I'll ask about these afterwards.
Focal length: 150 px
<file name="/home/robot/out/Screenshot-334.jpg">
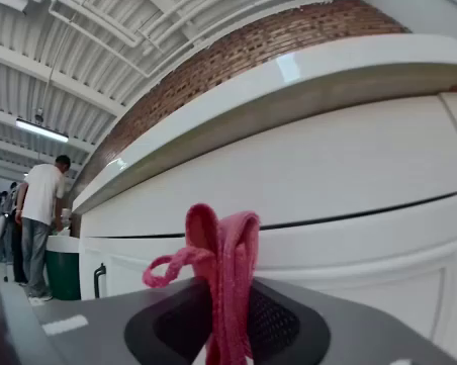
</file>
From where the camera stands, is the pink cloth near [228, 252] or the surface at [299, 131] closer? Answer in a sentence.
That's the pink cloth near [228, 252].
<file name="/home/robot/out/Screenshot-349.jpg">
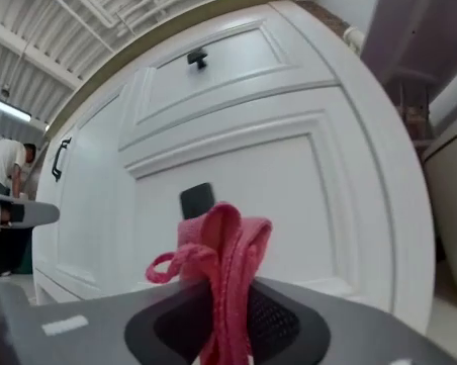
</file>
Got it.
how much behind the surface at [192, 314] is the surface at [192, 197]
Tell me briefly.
Close to 79 millimeters.
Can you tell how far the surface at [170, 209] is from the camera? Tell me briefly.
Close to 149 millimeters.
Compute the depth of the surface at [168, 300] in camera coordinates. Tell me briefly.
Approximately 58 millimeters.
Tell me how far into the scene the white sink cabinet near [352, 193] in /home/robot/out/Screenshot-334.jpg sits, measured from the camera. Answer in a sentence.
The depth is 91 millimeters.
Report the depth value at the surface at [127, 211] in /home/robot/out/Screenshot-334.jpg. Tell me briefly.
Estimated at 245 millimeters.
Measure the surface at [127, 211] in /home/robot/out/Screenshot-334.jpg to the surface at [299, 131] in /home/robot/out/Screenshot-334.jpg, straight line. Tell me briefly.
Roughly 289 millimeters.
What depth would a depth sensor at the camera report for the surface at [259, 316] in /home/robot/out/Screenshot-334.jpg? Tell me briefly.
Roughly 69 millimeters.
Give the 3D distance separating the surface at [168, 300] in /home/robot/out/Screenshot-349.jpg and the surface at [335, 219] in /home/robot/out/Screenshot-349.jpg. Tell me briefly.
125 millimeters
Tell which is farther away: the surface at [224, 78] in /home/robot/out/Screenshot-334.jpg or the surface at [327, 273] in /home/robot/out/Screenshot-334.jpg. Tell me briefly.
Looks like the surface at [224, 78] in /home/robot/out/Screenshot-334.jpg.
